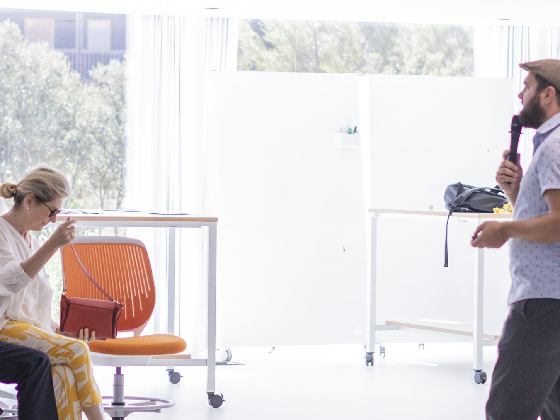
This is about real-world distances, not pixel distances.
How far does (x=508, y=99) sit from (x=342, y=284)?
5.88 ft

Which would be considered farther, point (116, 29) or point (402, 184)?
point (116, 29)

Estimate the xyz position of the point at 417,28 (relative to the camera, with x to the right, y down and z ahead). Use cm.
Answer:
(145, -194, 1595)

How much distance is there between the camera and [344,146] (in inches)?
409

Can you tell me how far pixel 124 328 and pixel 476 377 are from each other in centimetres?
287

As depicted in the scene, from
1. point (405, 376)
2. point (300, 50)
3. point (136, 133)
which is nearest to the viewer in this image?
point (405, 376)

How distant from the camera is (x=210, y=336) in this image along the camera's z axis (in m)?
8.13

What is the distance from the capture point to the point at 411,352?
10.7 meters

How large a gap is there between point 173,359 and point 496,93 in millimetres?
4022

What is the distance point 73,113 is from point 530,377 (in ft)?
30.6

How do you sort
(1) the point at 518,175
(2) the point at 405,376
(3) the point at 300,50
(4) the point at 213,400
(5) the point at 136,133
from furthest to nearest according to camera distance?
(3) the point at 300,50 > (5) the point at 136,133 > (2) the point at 405,376 > (4) the point at 213,400 > (1) the point at 518,175

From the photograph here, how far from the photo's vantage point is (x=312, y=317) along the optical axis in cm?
1033

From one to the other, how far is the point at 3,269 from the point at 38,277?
0.70 ft

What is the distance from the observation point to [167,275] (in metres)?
11.7

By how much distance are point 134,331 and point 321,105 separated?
11.5 feet

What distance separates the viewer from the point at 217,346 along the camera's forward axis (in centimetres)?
1025

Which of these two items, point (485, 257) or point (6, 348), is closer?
point (6, 348)

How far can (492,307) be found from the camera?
1078 centimetres

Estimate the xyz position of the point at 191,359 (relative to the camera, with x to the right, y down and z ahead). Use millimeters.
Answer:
(-464, 785, 7736)

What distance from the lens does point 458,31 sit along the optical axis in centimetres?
1586

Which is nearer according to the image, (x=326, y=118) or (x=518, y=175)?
(x=518, y=175)

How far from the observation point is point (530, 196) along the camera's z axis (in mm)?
5107

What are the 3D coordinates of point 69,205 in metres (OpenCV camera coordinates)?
(-1.88, -0.04, 13.12)
